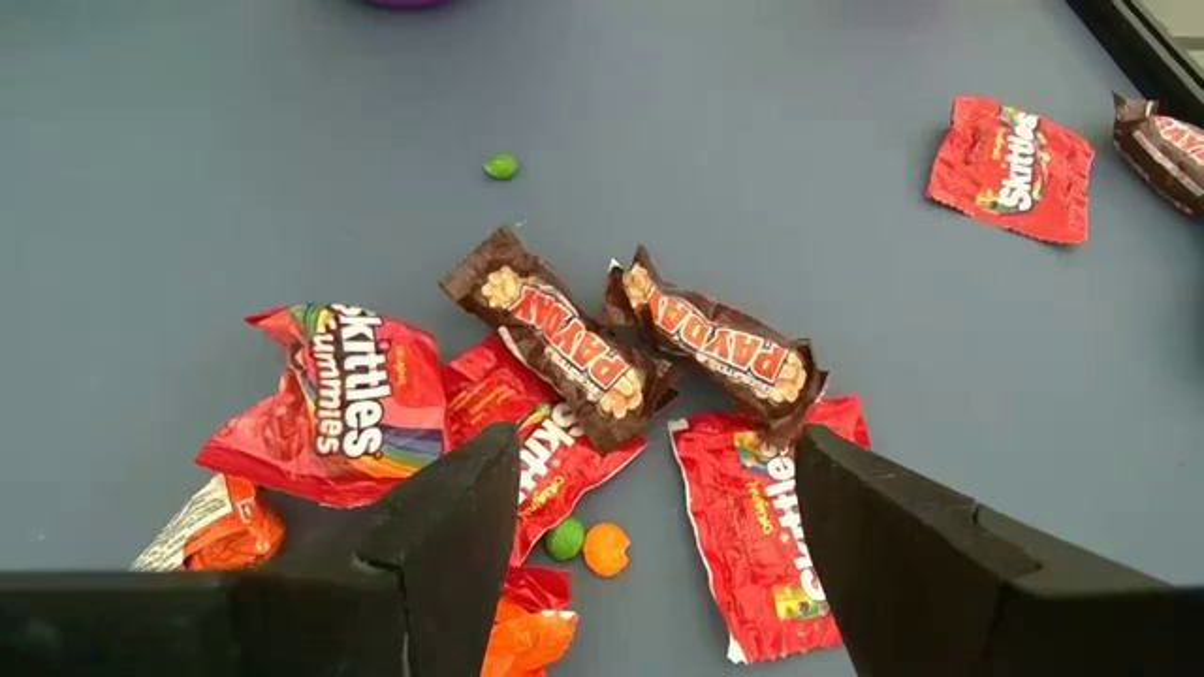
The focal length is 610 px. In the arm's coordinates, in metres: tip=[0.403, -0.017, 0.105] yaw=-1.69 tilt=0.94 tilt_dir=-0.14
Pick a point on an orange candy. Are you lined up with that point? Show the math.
Orange candy: at (608, 542)
Going straight down, the gripper lands at: (629, 578)
Offset right in the image ≈ -0.007 m
Offset up in the image ≈ 0.010 m
Image right, in the arm's axes = (cos(yaw), sin(yaw)) = (cos(-1.69), sin(-1.69)) = (-0.119, -0.993)
Image up, in the arm's axes = (-sin(yaw), cos(yaw)) = (0.993, -0.119)
Move = offset right × image right + offset up × image up = -0.007 × (-0.119, -0.993) + 0.010 × (0.993, -0.119) = (0.011, 0.006) m
Goal = tip + move = (0.403, -0.017) + (0.011, 0.006) = (0.414, -0.011) m
Length of the move = √(0.011² + 0.006²) = 0.013 m
Lined up (within 0.02 m)? 0.013 < 0.02, so yes
